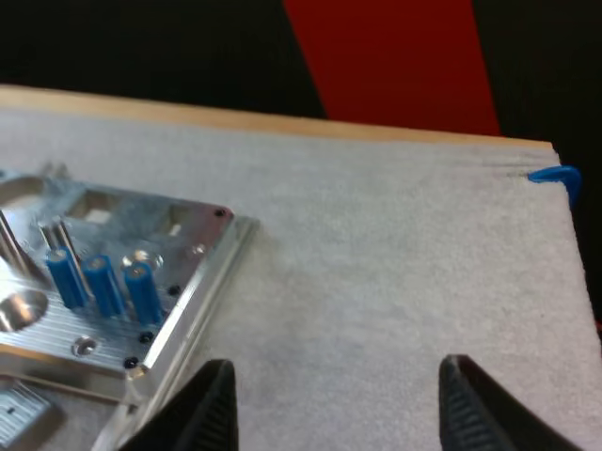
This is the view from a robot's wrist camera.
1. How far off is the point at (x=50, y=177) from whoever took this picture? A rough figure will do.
Depth: 61 cm.
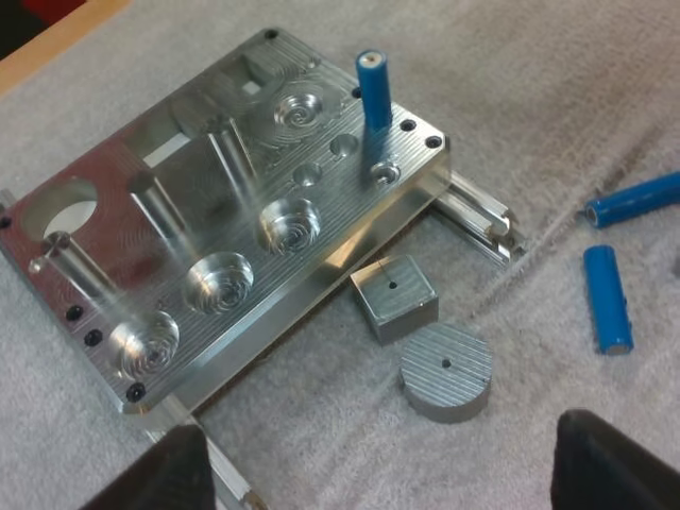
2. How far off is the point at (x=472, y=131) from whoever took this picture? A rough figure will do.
Depth: 47 cm.
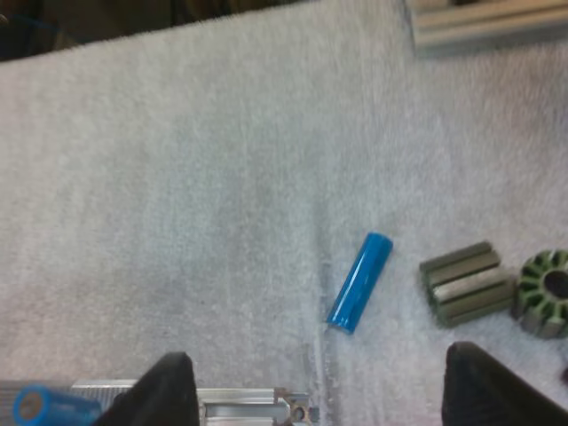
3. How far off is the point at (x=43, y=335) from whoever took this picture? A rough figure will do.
Depth: 38 cm.
